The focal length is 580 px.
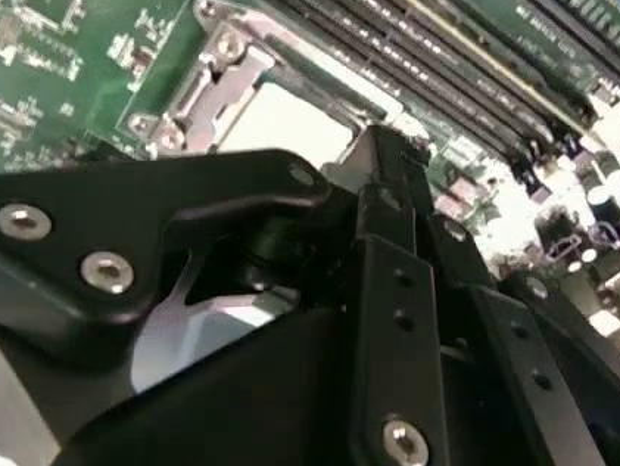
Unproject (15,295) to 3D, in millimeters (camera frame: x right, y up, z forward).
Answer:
(-34, -7, 70)

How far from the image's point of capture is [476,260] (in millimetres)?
118

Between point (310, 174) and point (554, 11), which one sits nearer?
point (310, 174)

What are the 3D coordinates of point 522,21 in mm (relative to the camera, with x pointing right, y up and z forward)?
(70, 70, 185)

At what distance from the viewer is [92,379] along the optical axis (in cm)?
7.4

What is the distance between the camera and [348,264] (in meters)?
0.099

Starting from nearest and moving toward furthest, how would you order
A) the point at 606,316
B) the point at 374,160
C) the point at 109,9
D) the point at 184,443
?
the point at 184,443, the point at 374,160, the point at 109,9, the point at 606,316

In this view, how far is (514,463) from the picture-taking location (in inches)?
2.87

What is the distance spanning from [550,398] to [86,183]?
0.072 metres

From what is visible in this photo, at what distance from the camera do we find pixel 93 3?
7.66 inches

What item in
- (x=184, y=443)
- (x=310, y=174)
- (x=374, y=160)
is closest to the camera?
(x=184, y=443)

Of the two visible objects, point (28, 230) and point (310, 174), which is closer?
point (28, 230)

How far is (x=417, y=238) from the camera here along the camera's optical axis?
0.412 ft

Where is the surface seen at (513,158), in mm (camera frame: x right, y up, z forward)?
(77, 28, 216)

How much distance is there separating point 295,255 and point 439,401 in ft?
0.149

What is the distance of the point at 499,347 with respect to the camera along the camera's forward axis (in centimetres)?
8.6

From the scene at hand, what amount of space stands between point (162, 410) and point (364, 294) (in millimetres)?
33

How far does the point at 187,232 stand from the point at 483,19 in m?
0.141

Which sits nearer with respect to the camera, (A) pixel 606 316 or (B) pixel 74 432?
(B) pixel 74 432

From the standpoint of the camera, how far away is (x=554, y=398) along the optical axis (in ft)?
0.262

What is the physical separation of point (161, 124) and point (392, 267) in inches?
5.88

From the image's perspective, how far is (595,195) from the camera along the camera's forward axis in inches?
8.66

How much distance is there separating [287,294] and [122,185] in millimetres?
39
